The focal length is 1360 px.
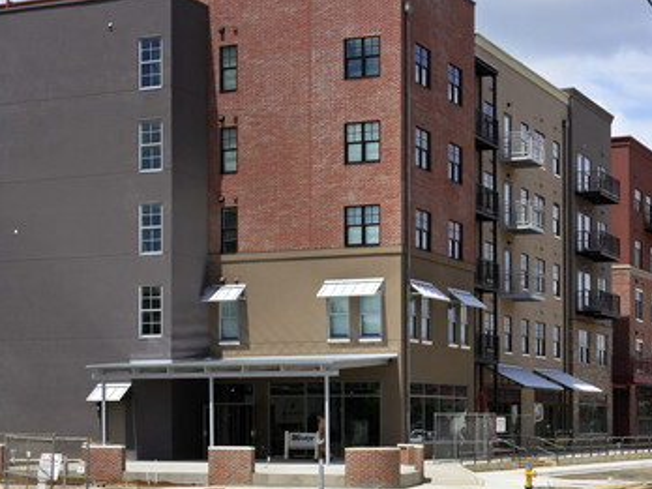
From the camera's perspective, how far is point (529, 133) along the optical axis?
63987 mm

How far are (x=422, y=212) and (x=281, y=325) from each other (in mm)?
6811

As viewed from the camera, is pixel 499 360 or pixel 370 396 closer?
pixel 370 396

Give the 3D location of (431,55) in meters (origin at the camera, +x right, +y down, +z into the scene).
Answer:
(4.11, -7.35, 52.39)

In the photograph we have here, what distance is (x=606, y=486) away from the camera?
41638 millimetres

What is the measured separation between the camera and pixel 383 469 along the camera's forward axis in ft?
131

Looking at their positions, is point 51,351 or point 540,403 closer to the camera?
point 51,351

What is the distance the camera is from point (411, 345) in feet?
164

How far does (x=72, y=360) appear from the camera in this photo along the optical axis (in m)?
52.4

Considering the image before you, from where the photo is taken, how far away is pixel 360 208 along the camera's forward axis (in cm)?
5042

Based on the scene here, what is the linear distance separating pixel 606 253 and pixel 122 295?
29.2m

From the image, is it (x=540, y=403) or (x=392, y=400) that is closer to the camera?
(x=392, y=400)

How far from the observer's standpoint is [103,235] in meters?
52.3

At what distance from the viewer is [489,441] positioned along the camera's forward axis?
50.2 m

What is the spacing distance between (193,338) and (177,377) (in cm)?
233

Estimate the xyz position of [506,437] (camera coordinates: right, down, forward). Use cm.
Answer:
(787, 840, 5888)

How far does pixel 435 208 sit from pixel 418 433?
8.74m

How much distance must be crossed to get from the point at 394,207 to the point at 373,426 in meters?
8.05

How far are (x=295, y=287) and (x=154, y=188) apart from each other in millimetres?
6487

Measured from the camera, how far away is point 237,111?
52798 mm

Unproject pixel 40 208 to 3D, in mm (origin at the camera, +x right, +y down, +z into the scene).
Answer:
(-11151, -1399, 53622)
